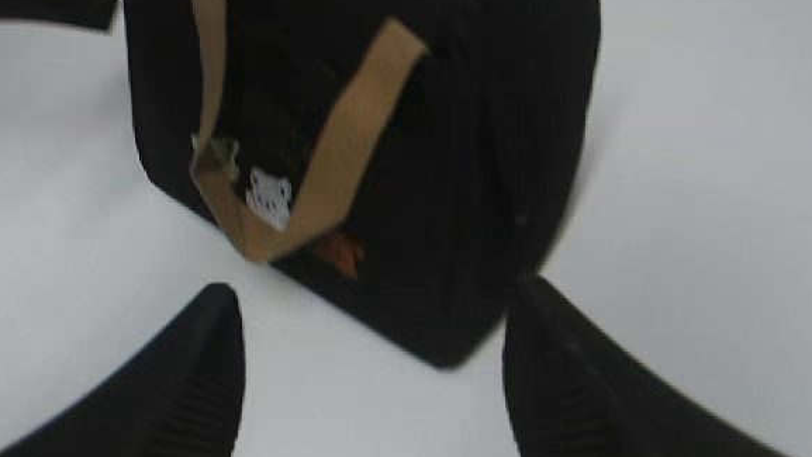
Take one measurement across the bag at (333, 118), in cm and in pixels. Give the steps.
Actual span ≈ 27.8 cm
Opposite edges: (131, 75), (574, 170)
Span in pixels = sqrt((574 - 131)^2 + (170 - 75)^2) = 453 px
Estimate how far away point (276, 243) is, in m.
0.378
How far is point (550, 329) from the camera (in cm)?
9.9
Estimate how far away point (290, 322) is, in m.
0.429
